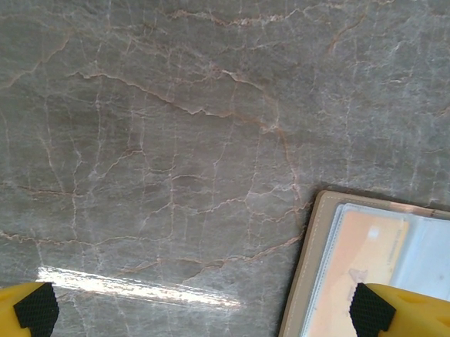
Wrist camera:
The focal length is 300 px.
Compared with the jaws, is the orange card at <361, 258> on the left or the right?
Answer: right
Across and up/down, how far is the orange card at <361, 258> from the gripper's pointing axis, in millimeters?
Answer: right 98; down 50
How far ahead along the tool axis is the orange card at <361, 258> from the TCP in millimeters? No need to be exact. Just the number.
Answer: 81
